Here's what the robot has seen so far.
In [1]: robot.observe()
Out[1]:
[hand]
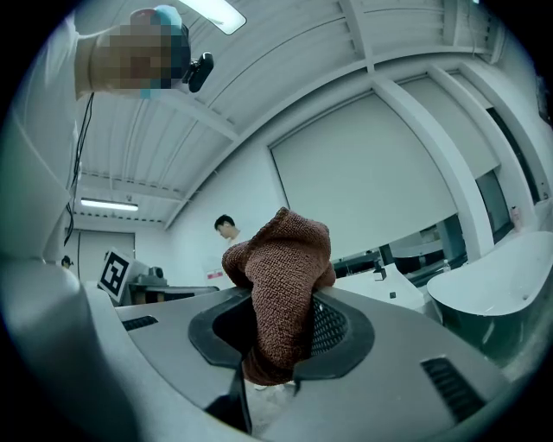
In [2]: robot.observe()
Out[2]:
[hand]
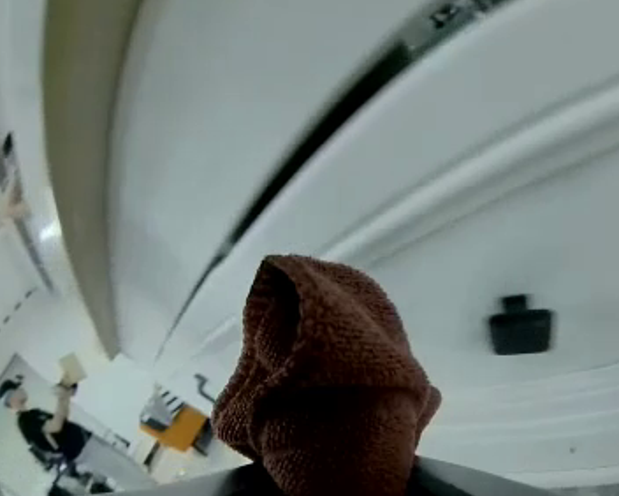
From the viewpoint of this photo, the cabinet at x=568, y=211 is 7.0cm away.
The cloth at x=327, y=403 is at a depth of 5.8cm.
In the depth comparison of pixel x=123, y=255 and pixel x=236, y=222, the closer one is pixel x=236, y=222.
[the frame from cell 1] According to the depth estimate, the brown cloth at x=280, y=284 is 6.9cm from the camera.
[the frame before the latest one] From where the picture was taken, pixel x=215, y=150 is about 181.7cm away.
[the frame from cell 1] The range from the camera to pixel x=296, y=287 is 7.1cm.
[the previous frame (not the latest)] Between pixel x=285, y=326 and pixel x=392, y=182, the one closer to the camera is pixel x=285, y=326.
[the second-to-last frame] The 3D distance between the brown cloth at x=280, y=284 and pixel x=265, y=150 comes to 181.2cm.
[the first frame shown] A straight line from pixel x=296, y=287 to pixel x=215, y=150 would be 232.9cm long.
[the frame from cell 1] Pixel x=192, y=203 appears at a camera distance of 254.2cm.
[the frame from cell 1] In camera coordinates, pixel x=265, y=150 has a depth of 160.4cm.
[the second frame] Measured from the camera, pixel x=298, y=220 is 12.3cm away.
